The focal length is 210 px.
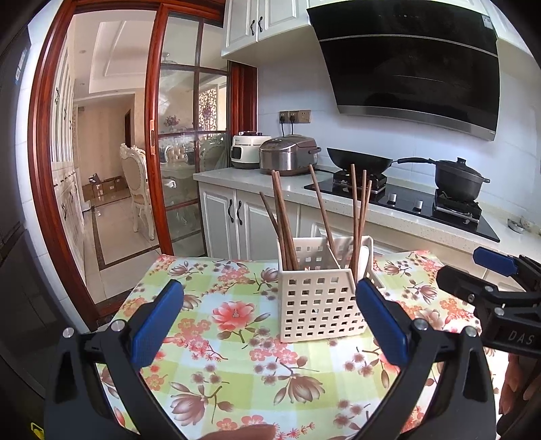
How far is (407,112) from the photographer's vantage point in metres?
0.754

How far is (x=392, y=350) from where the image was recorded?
6.4 centimetres

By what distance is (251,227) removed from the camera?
1039 millimetres

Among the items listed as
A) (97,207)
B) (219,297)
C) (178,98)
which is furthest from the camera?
(97,207)

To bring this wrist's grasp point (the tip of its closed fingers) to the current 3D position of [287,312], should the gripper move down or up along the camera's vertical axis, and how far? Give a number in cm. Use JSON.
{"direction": "down", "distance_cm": 8.5}

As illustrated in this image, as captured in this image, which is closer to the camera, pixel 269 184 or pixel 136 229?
pixel 269 184

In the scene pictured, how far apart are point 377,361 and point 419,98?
104.3 centimetres

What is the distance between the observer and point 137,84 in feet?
10.124

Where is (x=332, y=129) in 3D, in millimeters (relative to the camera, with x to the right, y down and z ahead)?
(386, -575, 1162)

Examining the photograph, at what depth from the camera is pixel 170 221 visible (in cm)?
135.6

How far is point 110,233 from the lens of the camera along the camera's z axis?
2.250m

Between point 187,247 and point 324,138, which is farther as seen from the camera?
point 187,247

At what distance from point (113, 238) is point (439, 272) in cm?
292.5

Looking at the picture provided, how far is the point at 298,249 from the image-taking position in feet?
1.011

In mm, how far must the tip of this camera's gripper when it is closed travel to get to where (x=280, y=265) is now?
109

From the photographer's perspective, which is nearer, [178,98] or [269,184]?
[269,184]

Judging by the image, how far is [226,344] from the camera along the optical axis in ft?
0.929

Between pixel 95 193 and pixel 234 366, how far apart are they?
558.0 centimetres

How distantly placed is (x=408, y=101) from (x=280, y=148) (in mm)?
713

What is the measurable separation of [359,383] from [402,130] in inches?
45.53

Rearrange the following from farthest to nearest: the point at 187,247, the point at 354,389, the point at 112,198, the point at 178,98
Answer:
the point at 112,198 → the point at 187,247 → the point at 178,98 → the point at 354,389

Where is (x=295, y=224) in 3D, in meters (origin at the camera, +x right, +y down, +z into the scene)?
(0.104, 0.008, 0.847)

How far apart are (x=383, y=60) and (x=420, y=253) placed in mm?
843

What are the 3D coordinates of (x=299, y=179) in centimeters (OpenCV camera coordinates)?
(14.6, -21.2, 100.6)

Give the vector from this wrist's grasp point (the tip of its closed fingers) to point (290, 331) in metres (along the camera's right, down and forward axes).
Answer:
(0.030, 0.123, 0.143)

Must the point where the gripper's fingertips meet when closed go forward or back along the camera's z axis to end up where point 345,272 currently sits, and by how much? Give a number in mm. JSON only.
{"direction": "forward", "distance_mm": 100}

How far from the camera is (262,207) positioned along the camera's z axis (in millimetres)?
944
